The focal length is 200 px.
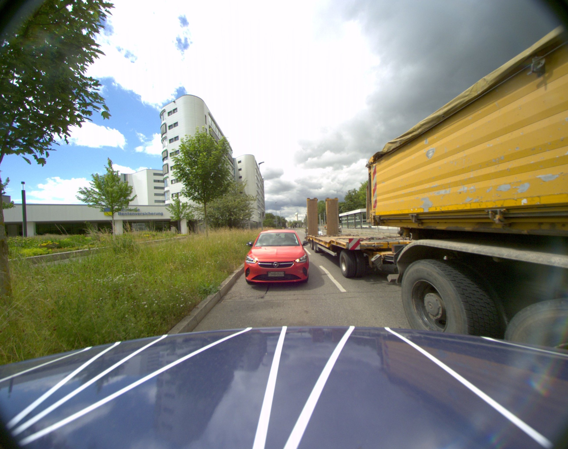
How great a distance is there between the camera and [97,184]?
14.9 m

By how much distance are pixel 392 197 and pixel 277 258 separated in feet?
10.3

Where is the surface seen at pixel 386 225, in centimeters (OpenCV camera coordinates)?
(155, -3, 304)

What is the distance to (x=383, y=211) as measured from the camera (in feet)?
10.3

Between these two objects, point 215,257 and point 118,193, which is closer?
point 215,257

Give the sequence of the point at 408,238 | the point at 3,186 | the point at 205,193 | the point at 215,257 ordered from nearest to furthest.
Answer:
the point at 408,238 → the point at 215,257 → the point at 205,193 → the point at 3,186

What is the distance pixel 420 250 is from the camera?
2.86 m

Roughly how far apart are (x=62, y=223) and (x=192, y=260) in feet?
155

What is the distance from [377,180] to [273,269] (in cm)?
295

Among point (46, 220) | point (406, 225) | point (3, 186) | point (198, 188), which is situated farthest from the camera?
point (46, 220)

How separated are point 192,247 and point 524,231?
735cm

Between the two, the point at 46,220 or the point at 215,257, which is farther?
the point at 46,220

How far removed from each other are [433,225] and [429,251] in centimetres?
85

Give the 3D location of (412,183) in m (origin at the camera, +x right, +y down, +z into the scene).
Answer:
(1.54, -0.52, 2.41)

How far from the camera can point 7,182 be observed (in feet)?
43.5

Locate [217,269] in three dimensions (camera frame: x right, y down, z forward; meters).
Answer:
(-1.96, 1.24, 5.79)

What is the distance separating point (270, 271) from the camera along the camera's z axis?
4.76 m

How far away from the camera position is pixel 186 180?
11.3m

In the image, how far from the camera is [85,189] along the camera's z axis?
14792mm

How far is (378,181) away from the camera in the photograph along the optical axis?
327cm

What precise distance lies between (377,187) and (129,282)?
5476mm

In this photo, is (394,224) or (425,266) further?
(394,224)

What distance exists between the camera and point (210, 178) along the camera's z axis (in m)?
11.0
